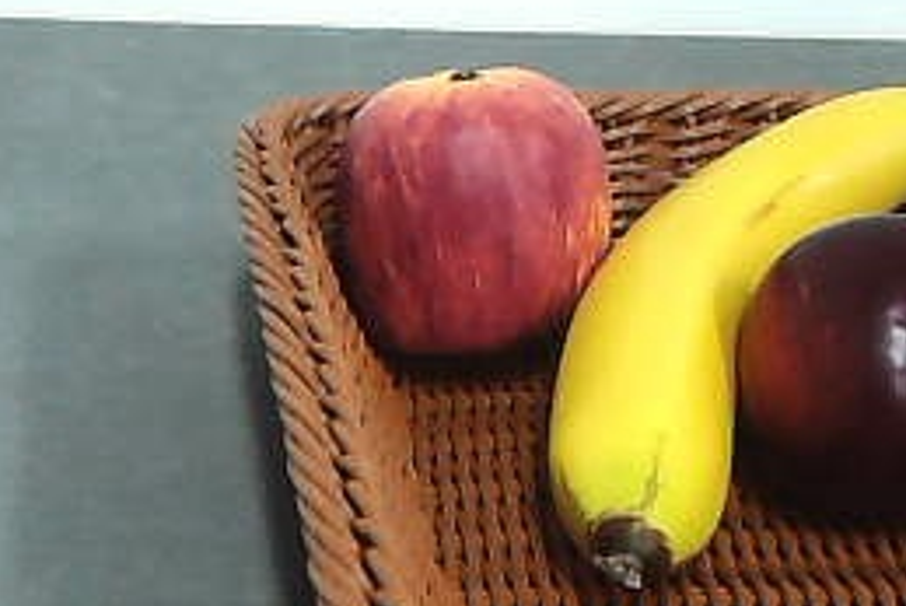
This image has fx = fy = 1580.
To put the dark purple-brown fruit seen at (893, 334) where the red apple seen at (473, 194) is, should it go right or left in the photo?
=> Left
With fingers that open to 3.5 cm, is the red apple too wide for the gripper to close around it? Reply YES or NO.
=> YES
Along the horizontal axis of the image, is the banana left or right of the red apple?
=> Right
Where is the dark purple-brown fruit seen at (893, 334) vertically in the frame compared to the red apple, up or down?
=> Down
If the banana is your reference, is the red apple up or down in this image?
=> Up
